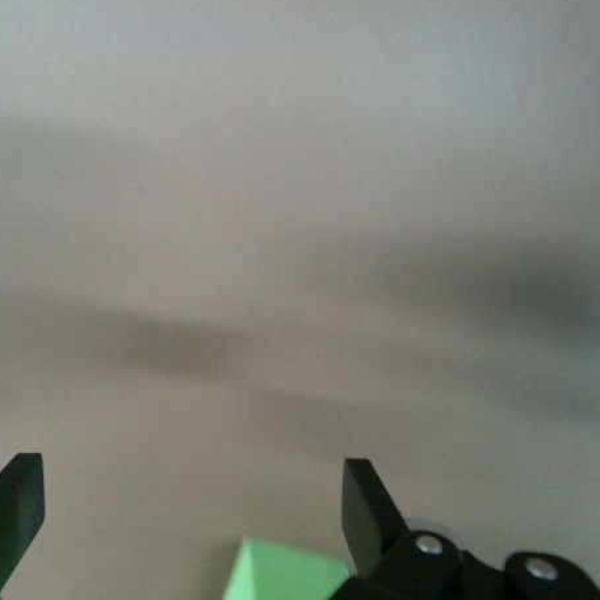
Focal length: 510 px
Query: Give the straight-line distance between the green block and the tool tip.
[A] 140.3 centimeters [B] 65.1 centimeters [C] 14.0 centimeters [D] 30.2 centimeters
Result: [C] 14.0 centimeters
